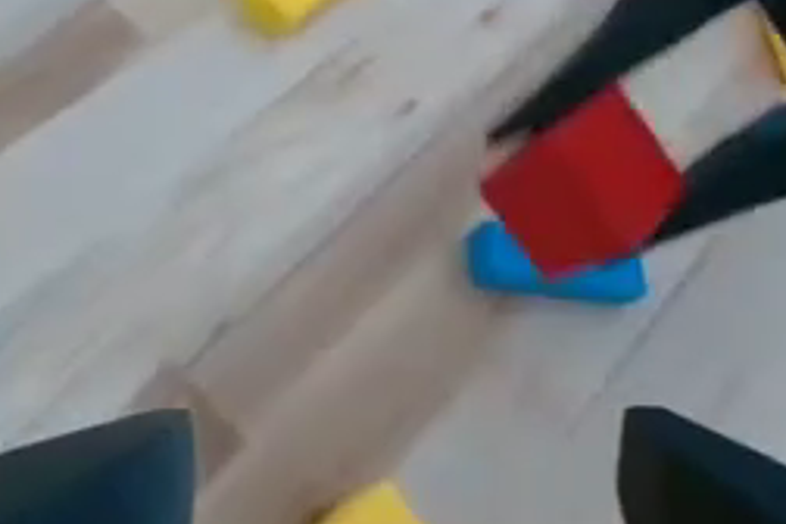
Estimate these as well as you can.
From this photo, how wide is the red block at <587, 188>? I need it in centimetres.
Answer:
Around 3.7 cm, I'd say.
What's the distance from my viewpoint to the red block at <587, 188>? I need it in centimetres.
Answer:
Looks like 21.6 cm.
